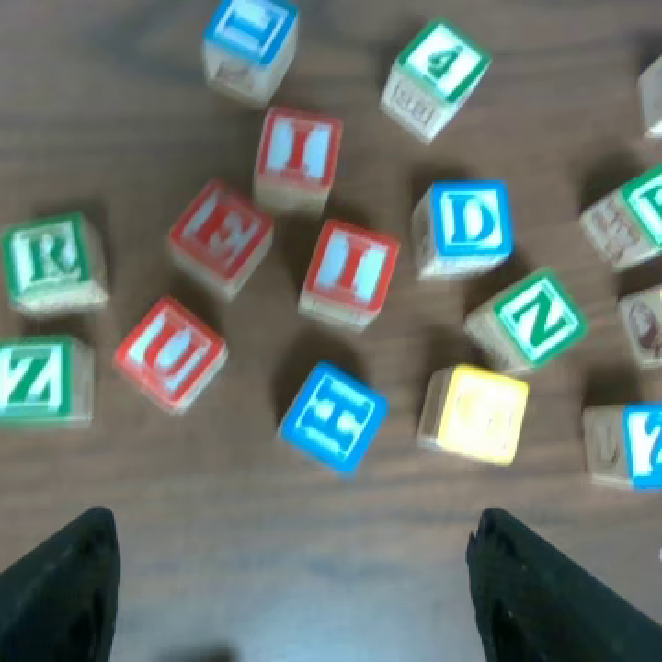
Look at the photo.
Operator: Camera-to-yellow cube at pixel (x=477, y=401) range? (in millimetres)
Robot: 220 mm
Operator: For alignment with the green-lettered cube at pixel (x=39, y=366), is a rightward move of the end effector required? Answer yes or no.
Robot: No
Operator: Question for the scene: gripper goes 200 mm ahead in its facing direction — is the green-lettered cube at pixel (x=39, y=366) still beyond it? Answer yes or no.
Robot: No
Operator: Would you need to slide right to line up with the yellow cube at pixel (x=477, y=401)? Answer yes or no.
Robot: Yes
